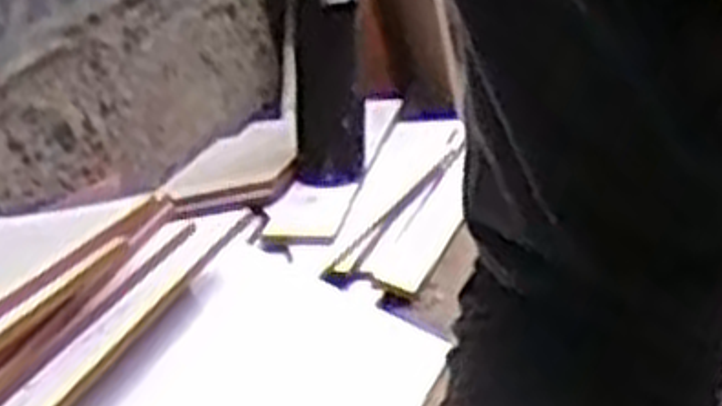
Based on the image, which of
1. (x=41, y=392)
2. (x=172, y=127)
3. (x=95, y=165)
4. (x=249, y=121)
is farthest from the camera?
(x=249, y=121)

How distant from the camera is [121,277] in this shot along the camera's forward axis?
103.3 centimetres

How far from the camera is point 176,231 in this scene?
1.126m

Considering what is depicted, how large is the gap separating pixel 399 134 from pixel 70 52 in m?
0.489

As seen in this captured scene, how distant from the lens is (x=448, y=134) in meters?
1.757

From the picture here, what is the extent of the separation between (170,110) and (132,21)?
0.137 metres

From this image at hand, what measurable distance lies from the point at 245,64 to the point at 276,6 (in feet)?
0.414

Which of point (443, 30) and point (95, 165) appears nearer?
point (95, 165)

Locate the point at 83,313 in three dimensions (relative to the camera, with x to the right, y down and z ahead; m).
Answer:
(-0.186, 0.074, 0.955)

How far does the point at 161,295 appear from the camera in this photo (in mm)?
1036

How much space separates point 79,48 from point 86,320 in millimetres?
469

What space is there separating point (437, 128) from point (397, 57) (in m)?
0.323

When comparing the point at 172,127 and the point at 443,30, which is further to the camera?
the point at 443,30

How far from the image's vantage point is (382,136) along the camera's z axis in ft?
5.562

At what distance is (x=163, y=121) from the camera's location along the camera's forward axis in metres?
1.603

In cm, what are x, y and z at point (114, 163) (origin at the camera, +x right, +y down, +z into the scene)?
(-25.5, -4.0, 147.7)

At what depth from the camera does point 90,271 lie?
96.4cm

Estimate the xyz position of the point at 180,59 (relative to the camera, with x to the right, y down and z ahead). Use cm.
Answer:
(-20.7, -16.4, 164.2)

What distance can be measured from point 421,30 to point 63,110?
2.261ft

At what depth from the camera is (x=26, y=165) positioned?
128.1cm

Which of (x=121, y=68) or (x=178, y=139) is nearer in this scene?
(x=121, y=68)

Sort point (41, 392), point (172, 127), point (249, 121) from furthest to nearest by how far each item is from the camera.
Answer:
point (249, 121)
point (172, 127)
point (41, 392)

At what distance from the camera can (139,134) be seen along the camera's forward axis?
5.035 feet
